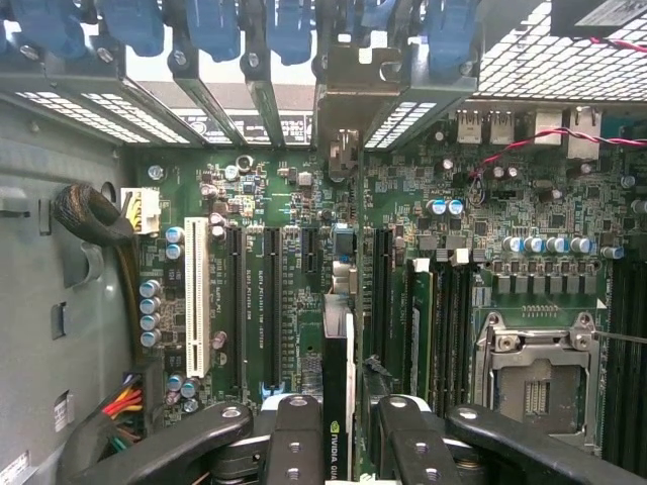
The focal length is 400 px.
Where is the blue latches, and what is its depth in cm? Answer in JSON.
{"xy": [217, 26], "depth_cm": 9.8}
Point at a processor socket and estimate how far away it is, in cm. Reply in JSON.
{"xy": [535, 379], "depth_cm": 23.4}
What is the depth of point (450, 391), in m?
0.23
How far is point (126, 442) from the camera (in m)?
0.19
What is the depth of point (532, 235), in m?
0.23
